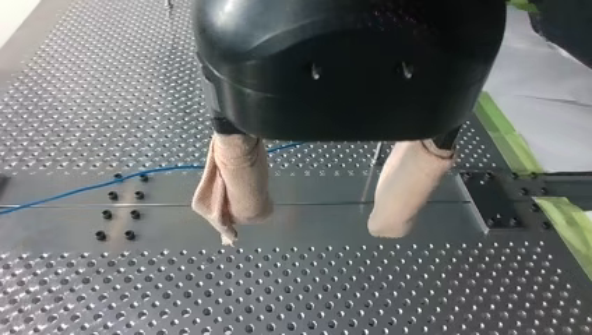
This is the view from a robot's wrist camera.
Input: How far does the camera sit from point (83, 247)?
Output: Maybe 45.0 centimetres.
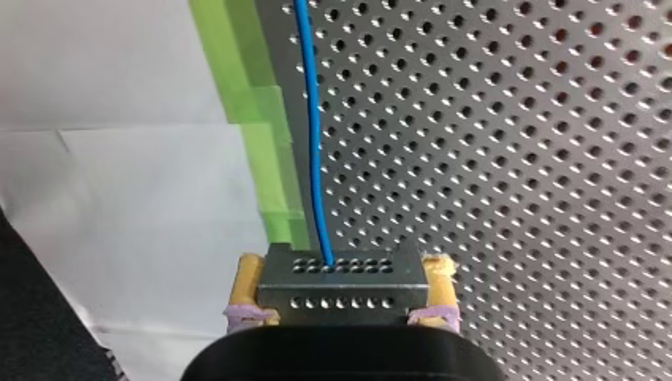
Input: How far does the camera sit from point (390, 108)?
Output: Maybe 34.6 centimetres.
